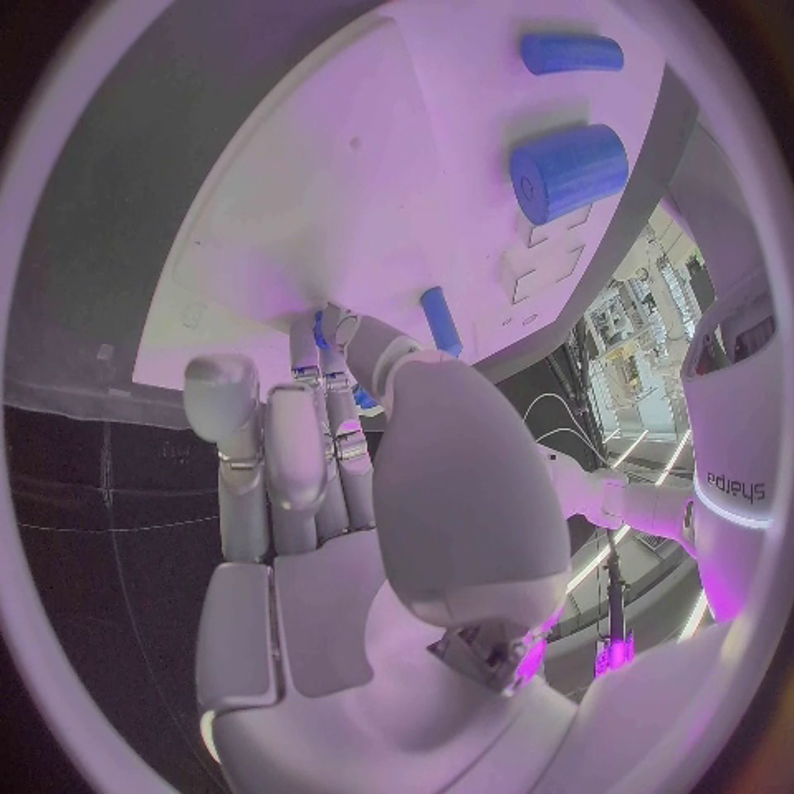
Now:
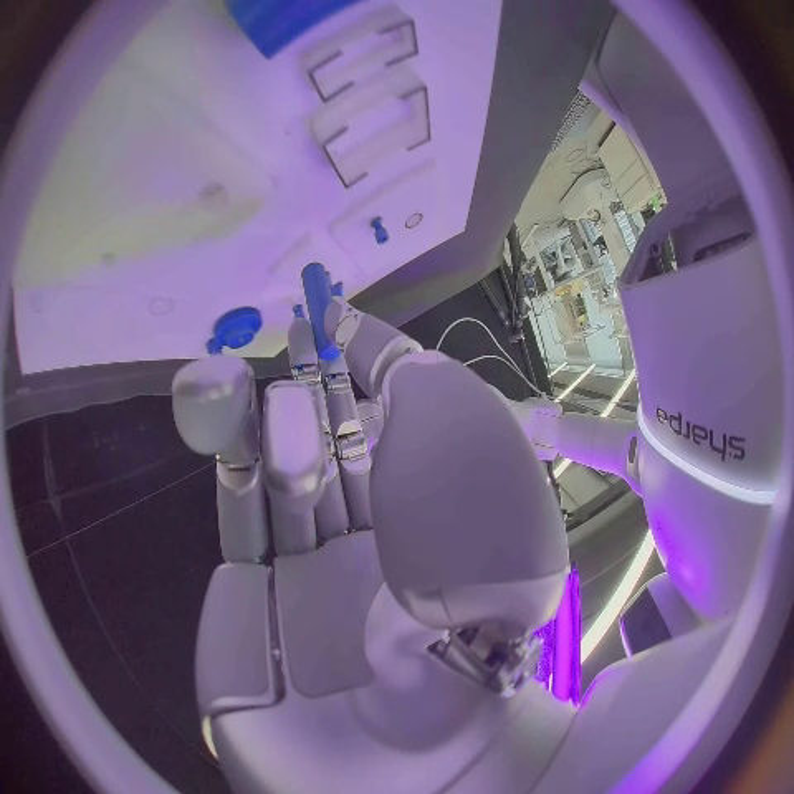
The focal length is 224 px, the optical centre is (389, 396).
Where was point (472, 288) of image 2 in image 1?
[541, 363]
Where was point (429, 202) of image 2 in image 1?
[541, 305]
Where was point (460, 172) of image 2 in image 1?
[567, 283]
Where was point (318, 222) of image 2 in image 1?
[471, 319]
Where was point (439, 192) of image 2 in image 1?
[550, 298]
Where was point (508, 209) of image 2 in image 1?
[587, 300]
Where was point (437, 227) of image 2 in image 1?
[538, 321]
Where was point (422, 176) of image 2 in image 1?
[546, 289]
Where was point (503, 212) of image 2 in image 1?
[583, 303]
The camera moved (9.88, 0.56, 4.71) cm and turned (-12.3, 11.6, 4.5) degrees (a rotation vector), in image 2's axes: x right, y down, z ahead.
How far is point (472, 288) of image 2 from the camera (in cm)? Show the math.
Match in image 1: (541, 363)
Lens distortion: too large to triangulate
Estimated depth ~ 71.2 cm
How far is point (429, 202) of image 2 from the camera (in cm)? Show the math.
Match in image 1: (541, 305)
Lens distortion: too large to triangulate
Estimated depth ~ 21.3 cm
